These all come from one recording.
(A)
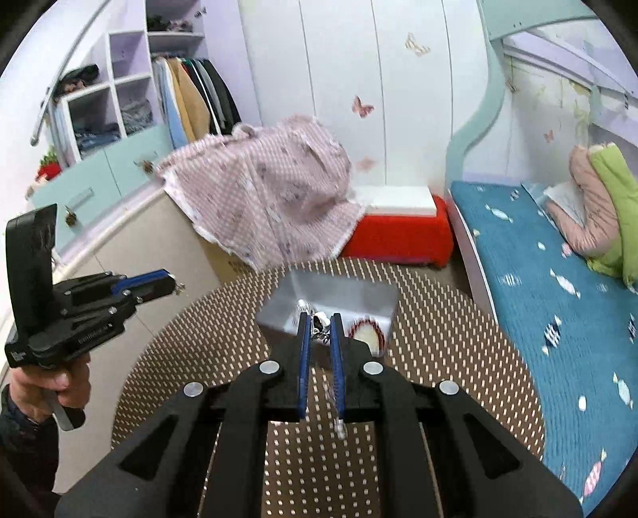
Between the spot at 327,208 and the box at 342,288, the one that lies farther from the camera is the spot at 327,208.
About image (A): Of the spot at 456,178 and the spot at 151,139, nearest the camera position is the spot at 151,139.
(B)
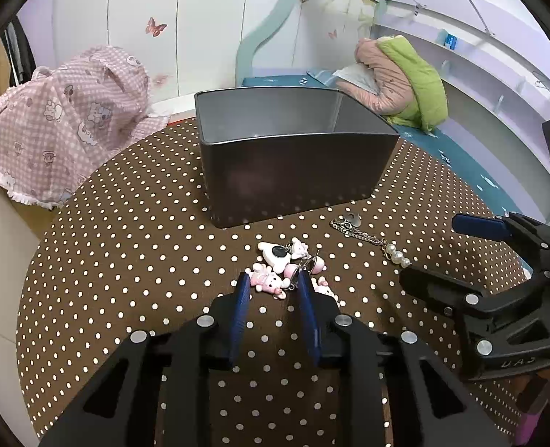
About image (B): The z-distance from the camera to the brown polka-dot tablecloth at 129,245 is 13.6 cm.
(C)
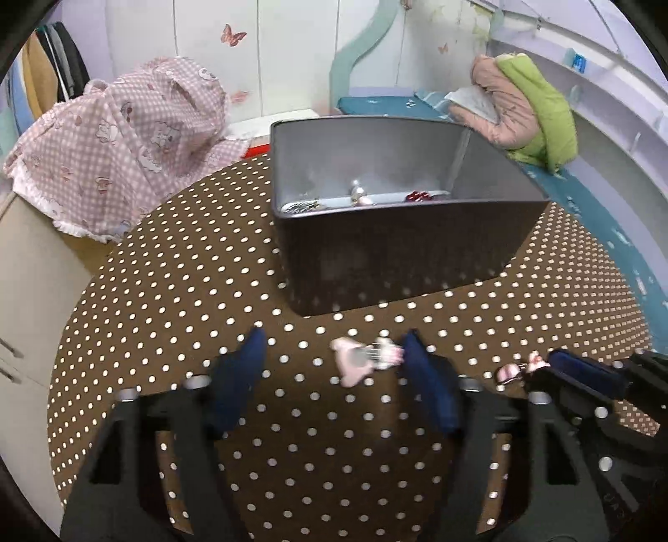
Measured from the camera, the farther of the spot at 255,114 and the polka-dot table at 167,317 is the spot at 255,114.
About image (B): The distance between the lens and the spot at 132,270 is 12.4 cm.
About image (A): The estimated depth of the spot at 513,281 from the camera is 63.6 cm.
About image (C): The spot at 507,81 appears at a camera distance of 74.2 cm.
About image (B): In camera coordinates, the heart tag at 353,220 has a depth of 16.9 cm.
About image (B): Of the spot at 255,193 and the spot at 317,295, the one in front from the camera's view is the spot at 317,295.
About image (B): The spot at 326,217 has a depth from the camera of 17.0 cm.
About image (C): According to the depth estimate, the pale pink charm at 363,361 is 11.6 cm from the camera.
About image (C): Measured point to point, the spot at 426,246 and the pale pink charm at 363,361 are 6.0 cm apart.
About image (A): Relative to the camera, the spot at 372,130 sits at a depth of 124.7 cm.
